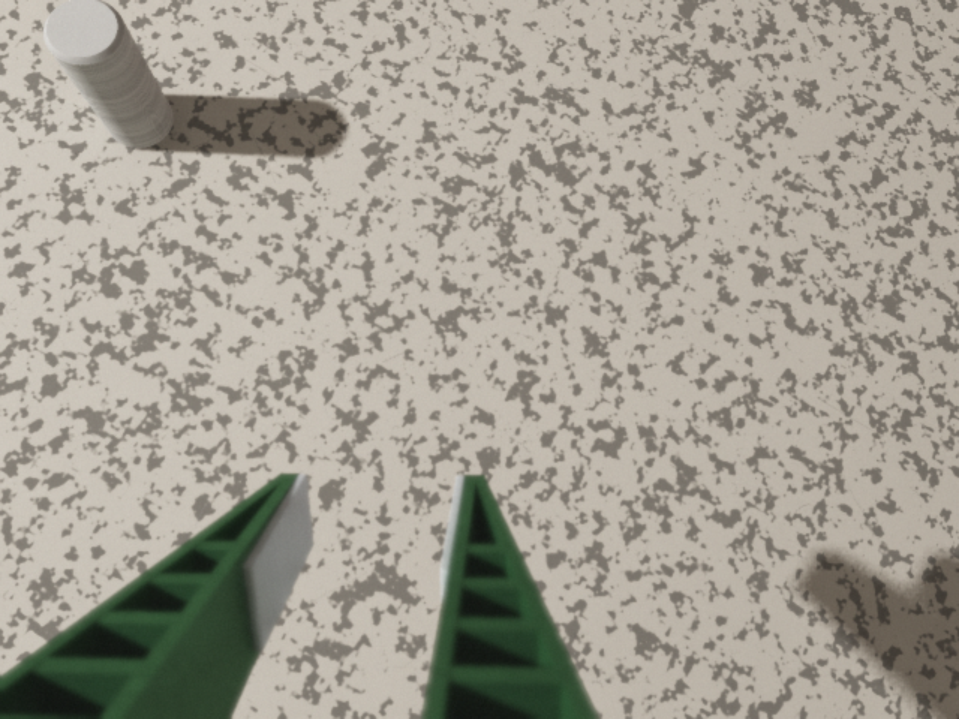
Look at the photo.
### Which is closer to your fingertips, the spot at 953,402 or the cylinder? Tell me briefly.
My pick is the cylinder.

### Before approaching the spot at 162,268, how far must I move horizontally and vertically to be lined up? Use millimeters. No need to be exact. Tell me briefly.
Slide 91 mm to the left and 15 mm up.

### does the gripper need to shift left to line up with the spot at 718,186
No

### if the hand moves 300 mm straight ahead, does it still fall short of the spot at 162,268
No

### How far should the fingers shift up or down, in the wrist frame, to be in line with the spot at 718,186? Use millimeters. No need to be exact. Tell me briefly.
37 mm up.

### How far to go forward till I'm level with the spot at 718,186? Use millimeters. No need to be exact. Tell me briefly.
Roughly 164 mm.

